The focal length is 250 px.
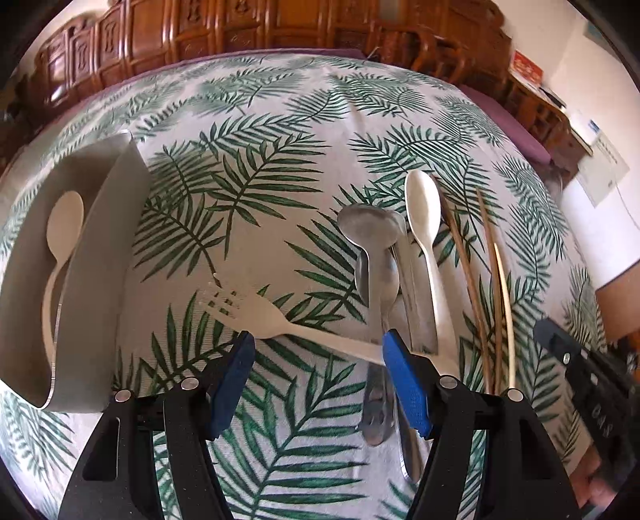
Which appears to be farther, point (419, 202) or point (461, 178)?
point (461, 178)

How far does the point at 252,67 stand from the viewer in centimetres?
31.4

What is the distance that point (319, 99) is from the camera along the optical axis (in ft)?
0.85

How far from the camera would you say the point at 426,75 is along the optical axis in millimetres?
412

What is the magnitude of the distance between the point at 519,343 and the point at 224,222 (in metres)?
0.25

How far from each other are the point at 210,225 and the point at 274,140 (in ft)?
0.36

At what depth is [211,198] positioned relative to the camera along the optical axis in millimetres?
170

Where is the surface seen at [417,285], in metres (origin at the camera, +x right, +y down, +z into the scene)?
(0.065, 0.009, 0.155)

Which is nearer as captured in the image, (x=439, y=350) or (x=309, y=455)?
(x=309, y=455)

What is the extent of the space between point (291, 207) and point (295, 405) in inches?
5.12

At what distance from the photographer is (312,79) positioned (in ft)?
0.97

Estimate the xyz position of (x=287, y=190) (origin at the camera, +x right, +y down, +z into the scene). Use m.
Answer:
(-0.024, -0.062, 0.180)

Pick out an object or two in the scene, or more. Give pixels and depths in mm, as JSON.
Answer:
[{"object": "grey tray", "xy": [111, 224], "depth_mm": 116}, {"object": "pale chopstick", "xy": [506, 304], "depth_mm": 154}, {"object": "cream plastic fork", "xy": [255, 314], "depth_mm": 136}, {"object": "cream spoon", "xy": [424, 216], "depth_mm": 172}]

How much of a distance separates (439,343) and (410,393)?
68 millimetres

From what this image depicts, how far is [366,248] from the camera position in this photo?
155mm

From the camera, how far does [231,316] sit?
134 mm

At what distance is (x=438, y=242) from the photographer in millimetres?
175

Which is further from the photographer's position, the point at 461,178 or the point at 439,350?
the point at 461,178
